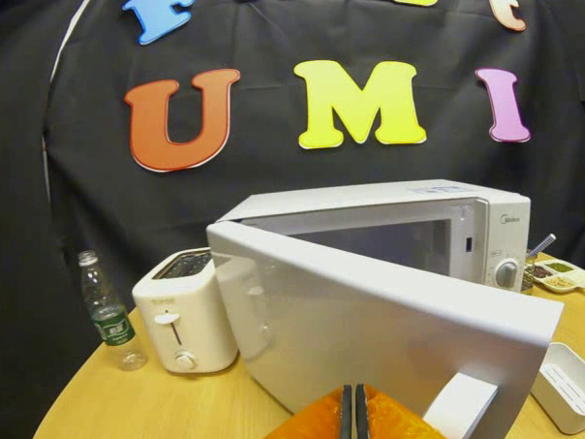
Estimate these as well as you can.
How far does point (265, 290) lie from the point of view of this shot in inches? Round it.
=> Approx. 9 inches.
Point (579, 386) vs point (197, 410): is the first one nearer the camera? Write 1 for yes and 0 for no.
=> 1
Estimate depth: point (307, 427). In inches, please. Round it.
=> Approx. 4 inches.
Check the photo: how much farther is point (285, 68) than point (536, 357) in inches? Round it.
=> Approx. 26 inches.
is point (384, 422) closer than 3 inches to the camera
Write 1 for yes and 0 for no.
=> 0
